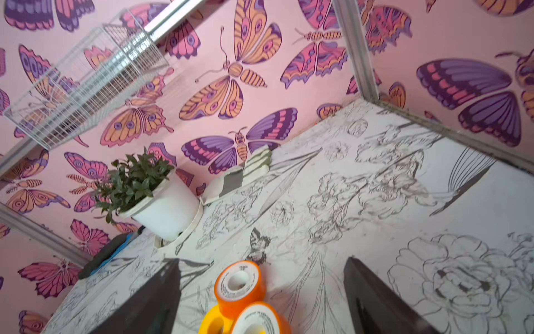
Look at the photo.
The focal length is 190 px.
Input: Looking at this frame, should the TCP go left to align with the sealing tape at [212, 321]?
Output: yes
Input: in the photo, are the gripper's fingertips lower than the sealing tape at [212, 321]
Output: no
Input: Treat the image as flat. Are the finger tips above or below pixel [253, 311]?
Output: above
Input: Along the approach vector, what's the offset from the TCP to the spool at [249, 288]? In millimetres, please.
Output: 98 millimetres
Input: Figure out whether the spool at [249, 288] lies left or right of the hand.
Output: left
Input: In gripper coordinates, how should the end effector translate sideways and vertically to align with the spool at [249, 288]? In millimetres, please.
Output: left: 20 millimetres, down: 172 millimetres
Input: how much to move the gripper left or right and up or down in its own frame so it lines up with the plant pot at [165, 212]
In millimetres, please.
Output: left: 245 millimetres, down: 224 millimetres
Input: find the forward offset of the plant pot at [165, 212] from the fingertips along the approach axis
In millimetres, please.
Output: 304 millimetres
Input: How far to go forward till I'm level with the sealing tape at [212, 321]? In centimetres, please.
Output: 8.2 centimetres
